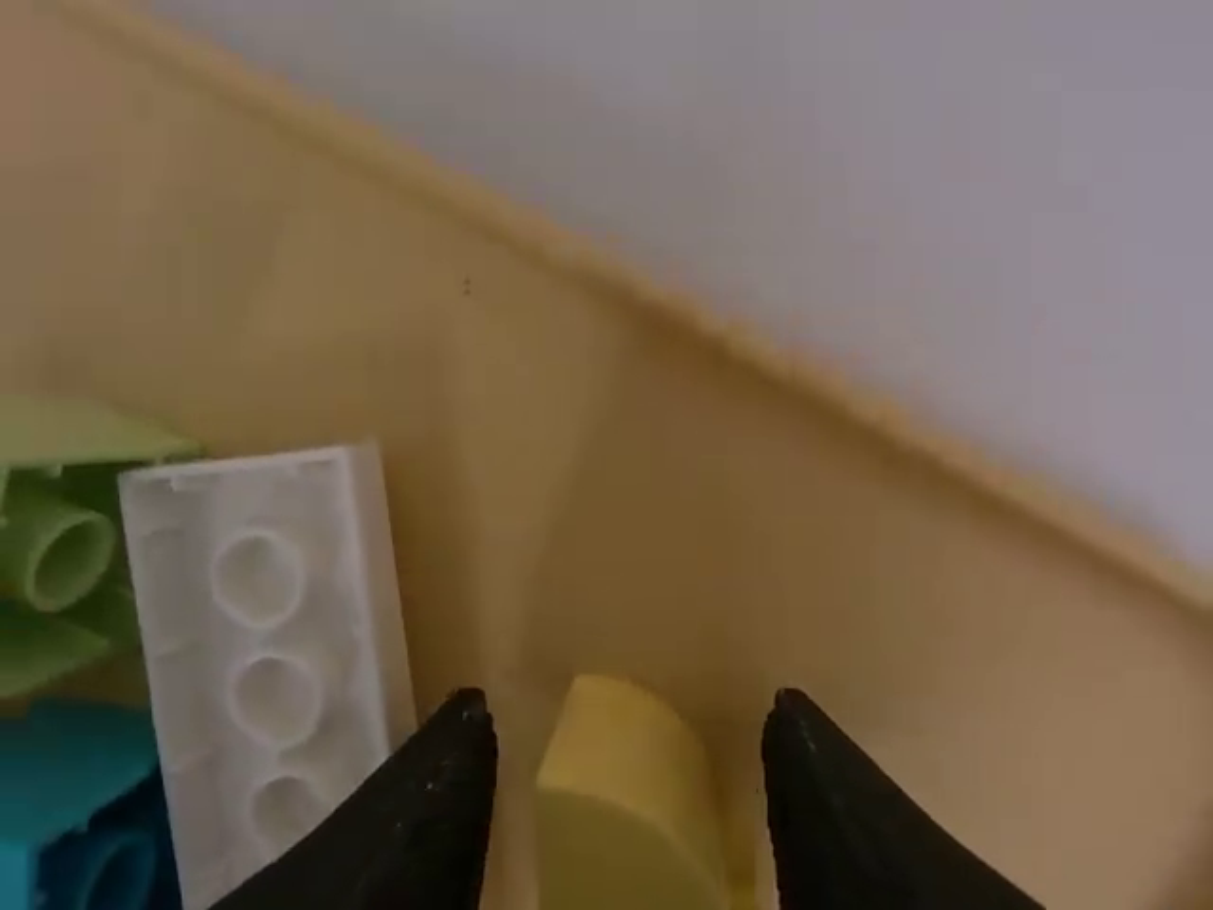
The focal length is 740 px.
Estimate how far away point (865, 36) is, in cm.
9.5
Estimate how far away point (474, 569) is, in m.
0.104
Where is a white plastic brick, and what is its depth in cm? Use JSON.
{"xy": [275, 645], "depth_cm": 9.4}
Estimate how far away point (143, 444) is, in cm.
9.9
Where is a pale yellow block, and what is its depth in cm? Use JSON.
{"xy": [624, 799], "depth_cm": 7.5}
